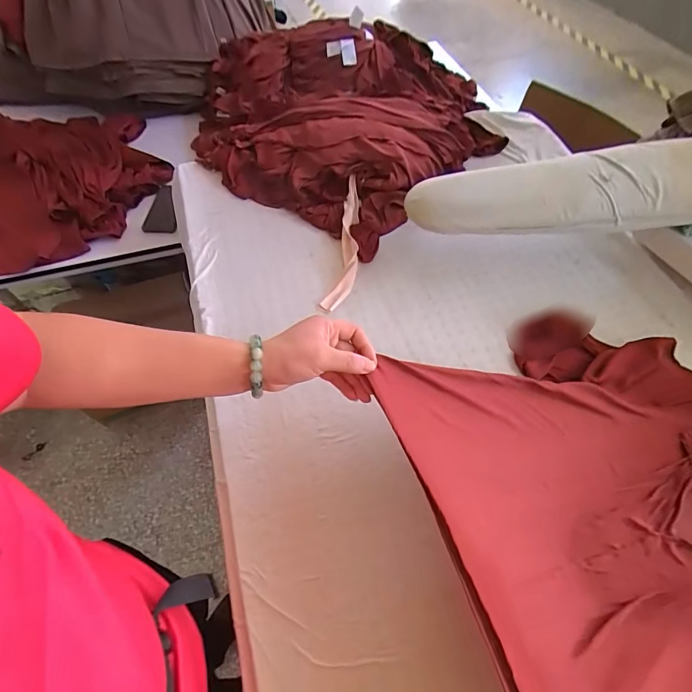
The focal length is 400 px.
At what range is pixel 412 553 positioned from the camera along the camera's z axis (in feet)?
1.647

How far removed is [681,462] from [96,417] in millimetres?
1695

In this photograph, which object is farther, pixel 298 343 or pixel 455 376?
pixel 455 376

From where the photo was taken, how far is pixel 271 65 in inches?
42.82

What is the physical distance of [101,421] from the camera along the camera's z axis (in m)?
1.523

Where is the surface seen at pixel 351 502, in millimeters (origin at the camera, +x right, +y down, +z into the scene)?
(7, 209, 538)

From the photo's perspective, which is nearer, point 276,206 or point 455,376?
point 455,376

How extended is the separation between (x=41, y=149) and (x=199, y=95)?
46.2 centimetres

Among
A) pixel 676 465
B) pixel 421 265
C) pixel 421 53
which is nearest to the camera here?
pixel 676 465

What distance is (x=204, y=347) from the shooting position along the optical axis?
1.354 ft

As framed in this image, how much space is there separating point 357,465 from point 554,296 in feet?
1.521

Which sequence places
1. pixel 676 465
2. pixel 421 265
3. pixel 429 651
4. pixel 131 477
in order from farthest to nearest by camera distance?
pixel 131 477 > pixel 421 265 > pixel 676 465 > pixel 429 651

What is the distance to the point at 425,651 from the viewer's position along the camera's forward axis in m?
0.452

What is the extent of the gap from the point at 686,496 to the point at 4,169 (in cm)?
160.6

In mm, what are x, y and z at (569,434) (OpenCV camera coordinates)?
(310, 122, 559)

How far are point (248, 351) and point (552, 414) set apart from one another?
0.419m

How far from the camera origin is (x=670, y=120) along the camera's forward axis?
3.265ft

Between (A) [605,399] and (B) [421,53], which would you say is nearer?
(A) [605,399]

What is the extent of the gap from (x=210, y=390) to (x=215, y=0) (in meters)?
1.445

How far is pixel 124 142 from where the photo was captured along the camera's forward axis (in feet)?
3.937

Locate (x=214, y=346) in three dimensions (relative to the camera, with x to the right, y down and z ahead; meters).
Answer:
(-0.136, 0.000, 0.417)

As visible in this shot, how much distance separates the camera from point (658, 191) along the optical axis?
0.638 meters

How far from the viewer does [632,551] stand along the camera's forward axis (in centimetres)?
51.0
